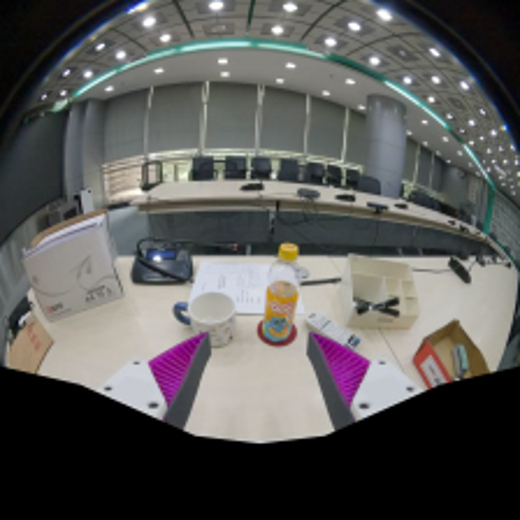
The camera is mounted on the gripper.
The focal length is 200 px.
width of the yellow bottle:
5.3 cm
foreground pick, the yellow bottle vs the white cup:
the yellow bottle
